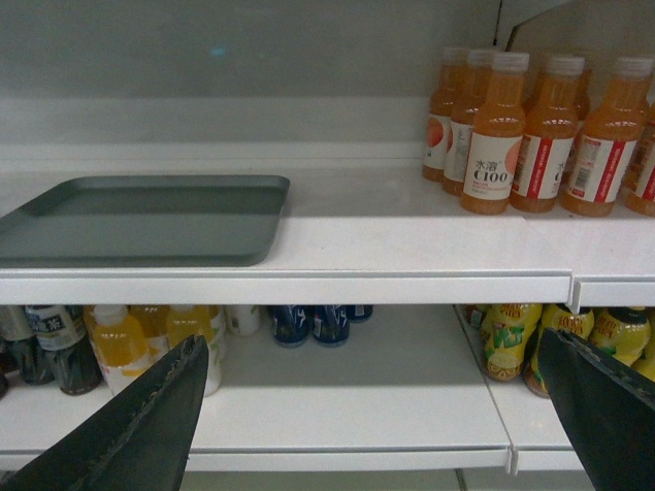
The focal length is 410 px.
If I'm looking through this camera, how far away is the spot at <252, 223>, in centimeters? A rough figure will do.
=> 52 cm
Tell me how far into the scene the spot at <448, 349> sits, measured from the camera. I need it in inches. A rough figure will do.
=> 29 in
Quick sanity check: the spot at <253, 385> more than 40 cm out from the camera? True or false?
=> true
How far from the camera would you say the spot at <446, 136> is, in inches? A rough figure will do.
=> 25 in
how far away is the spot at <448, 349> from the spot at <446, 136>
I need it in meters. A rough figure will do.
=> 0.37 m
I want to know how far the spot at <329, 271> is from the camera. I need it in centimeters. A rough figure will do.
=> 43 cm
